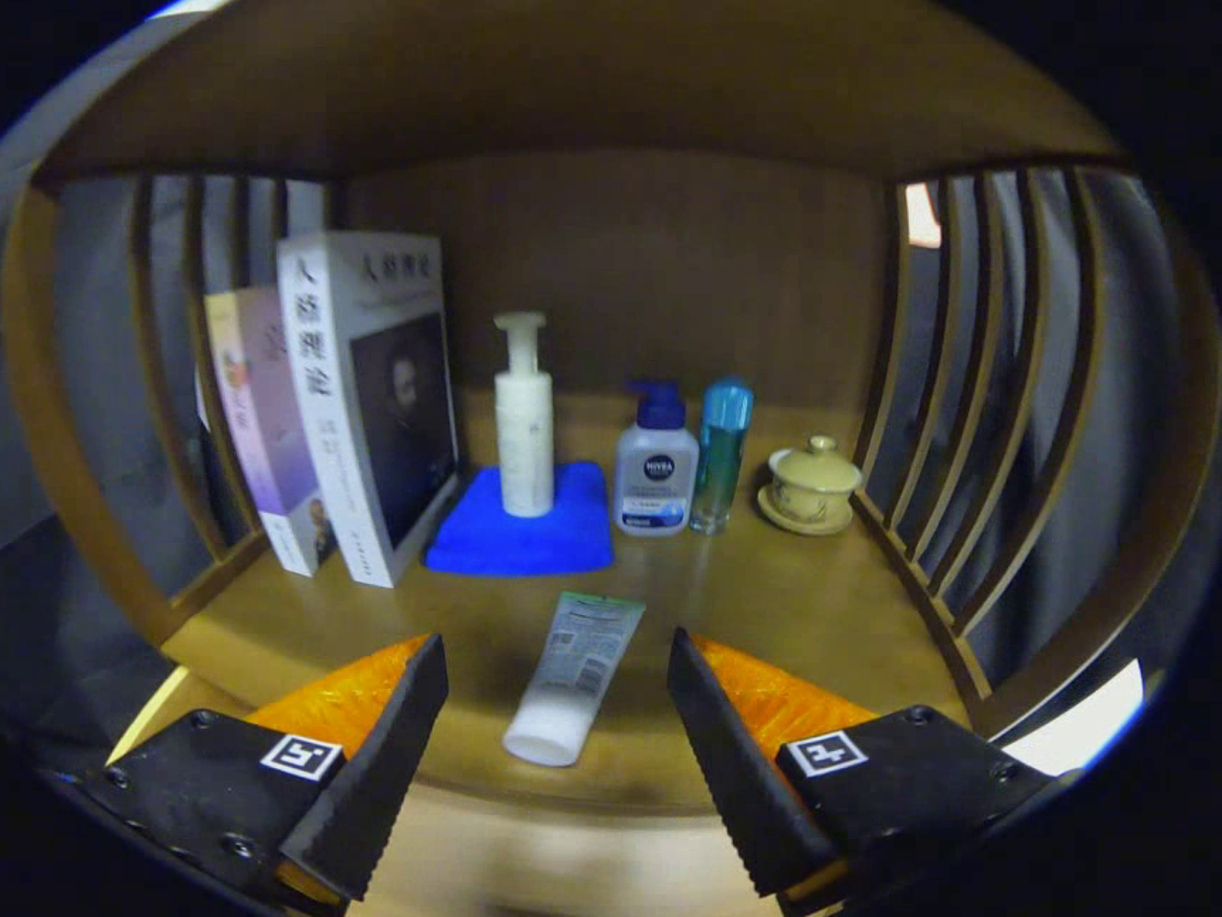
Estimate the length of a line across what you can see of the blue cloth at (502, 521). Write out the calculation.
True span ≈ 12.9 cm
Edge pixels: (442, 524), (608, 516)
Apparent span = √((608 − 442)² + (524 − 516)²) = 166 px
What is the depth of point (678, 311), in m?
0.373
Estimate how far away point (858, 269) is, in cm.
31.9
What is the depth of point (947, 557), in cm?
22.9
